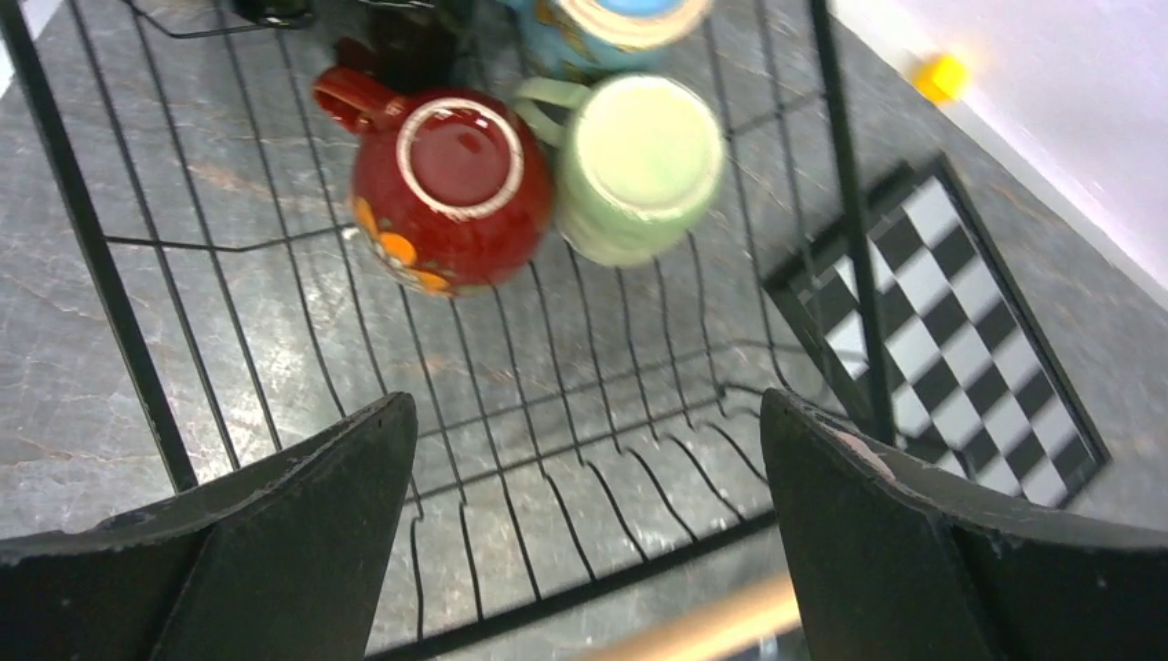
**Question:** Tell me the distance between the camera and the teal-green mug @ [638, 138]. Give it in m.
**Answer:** 0.286

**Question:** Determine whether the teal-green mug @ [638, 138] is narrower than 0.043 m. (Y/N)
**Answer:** N.

